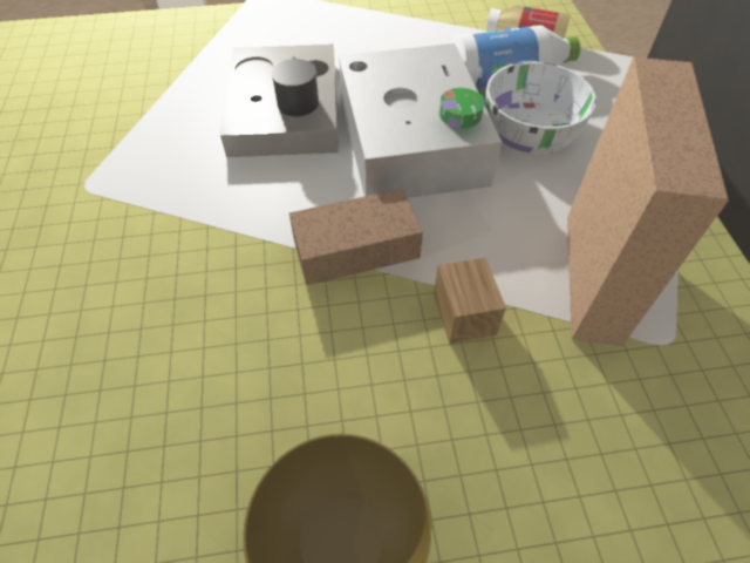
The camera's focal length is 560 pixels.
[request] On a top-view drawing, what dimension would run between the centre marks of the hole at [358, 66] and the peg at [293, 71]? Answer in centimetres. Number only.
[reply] 7.3
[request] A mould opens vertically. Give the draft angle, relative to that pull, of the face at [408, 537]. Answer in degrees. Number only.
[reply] 41
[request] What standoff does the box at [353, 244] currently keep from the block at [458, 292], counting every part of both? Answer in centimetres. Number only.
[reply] 4.3
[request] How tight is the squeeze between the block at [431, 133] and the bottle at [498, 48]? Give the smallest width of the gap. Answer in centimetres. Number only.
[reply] 0.9
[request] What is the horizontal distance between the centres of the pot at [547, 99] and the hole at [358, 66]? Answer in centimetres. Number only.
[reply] 20.5
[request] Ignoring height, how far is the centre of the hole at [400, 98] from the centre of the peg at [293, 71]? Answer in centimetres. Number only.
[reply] 11.9
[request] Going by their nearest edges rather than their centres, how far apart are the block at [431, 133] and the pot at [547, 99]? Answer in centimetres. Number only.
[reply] 1.4
